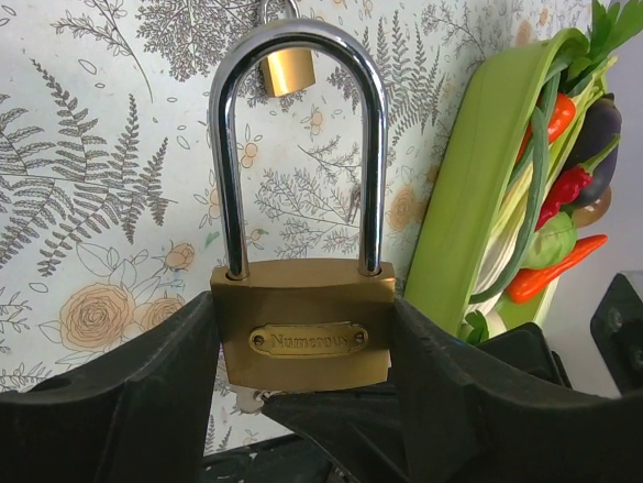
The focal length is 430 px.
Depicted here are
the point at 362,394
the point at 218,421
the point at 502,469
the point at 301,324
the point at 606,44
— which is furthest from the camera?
the point at 606,44

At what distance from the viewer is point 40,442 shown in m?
0.049

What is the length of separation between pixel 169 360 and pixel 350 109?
27.7cm

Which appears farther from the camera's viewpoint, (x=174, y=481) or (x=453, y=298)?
(x=453, y=298)

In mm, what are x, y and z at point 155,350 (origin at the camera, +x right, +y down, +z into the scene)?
(-37, 24, 93)

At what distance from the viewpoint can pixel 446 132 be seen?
0.445 metres

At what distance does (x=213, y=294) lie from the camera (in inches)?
5.16

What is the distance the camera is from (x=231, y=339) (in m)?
0.139

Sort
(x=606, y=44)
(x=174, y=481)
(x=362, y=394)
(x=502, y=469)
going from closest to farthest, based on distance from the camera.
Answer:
1. (x=502, y=469)
2. (x=174, y=481)
3. (x=362, y=394)
4. (x=606, y=44)

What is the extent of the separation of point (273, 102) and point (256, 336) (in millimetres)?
186

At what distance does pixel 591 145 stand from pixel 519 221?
0.120 metres

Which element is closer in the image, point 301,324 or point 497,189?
point 301,324

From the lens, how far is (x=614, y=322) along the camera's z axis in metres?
0.179

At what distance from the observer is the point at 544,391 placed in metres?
0.072

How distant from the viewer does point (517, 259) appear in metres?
0.370

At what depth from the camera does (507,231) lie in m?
0.461

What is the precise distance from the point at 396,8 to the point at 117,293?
288 millimetres

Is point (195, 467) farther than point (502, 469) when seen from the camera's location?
Yes

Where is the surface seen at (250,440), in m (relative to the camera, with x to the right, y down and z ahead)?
(-0.061, 0.170, 0.360)

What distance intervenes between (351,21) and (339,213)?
142 millimetres

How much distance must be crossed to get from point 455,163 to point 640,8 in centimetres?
17.9

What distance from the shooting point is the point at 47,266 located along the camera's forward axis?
208 mm

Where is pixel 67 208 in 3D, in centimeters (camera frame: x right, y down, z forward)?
(-12.5, -1.6, 20.7)
